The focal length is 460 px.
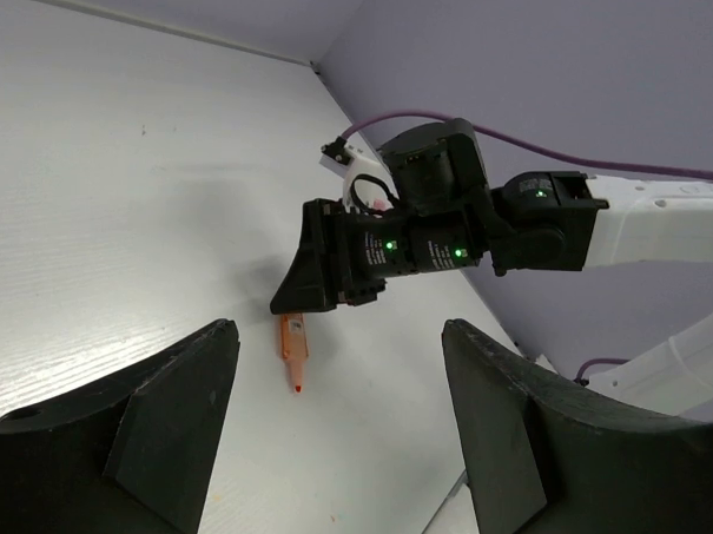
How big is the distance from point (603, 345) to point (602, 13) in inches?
20.14

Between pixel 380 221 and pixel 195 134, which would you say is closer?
pixel 380 221

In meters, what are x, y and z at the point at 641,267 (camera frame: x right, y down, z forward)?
(0.442, 0.000, 0.708)

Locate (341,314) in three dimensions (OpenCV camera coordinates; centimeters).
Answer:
(-1.8, 5.5, 53.7)

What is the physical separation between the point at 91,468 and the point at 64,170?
41.7 centimetres

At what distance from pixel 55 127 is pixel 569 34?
0.702m

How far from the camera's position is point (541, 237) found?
336mm

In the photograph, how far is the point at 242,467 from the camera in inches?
14.01

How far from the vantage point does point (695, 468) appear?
43 mm

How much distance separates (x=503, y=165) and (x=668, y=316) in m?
0.351

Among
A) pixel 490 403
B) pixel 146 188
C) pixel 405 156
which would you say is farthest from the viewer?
pixel 146 188

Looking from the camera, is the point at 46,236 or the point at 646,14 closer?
the point at 46,236

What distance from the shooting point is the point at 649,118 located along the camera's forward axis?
0.667 metres

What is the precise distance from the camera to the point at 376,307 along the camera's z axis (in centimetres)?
59.0

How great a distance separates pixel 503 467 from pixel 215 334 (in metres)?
0.080

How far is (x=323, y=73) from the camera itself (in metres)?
0.964

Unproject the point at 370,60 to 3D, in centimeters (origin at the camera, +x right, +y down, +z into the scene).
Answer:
(2.8, -39.9, 90.0)

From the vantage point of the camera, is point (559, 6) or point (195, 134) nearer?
point (195, 134)

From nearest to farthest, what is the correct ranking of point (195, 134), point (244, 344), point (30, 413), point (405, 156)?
point (30, 413), point (405, 156), point (244, 344), point (195, 134)

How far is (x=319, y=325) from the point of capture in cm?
50.4

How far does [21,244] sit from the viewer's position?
344 millimetres

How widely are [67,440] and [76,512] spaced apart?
0.012 metres

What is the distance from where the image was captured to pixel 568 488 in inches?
2.42
